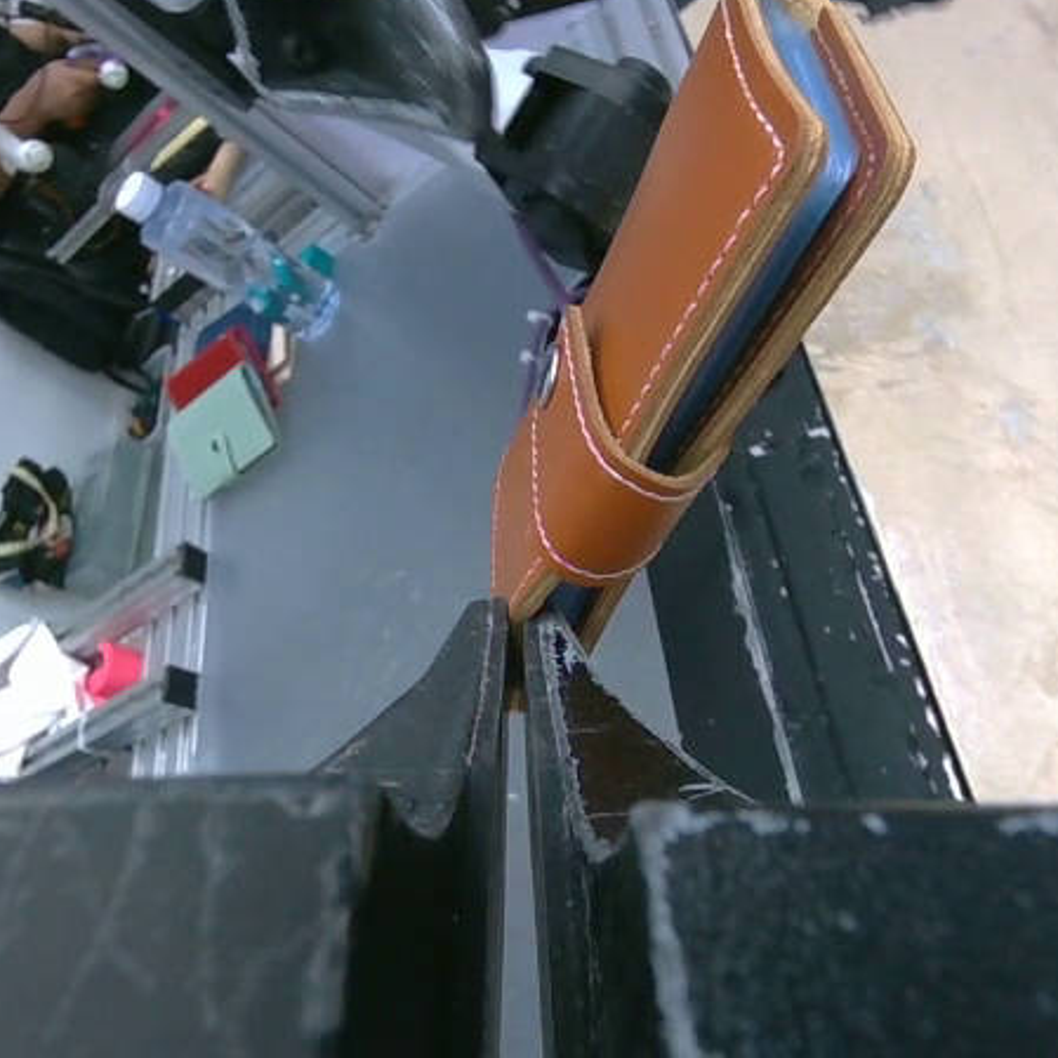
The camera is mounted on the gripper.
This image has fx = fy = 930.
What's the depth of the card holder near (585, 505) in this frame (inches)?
4.7 in
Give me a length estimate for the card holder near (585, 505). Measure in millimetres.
80 mm
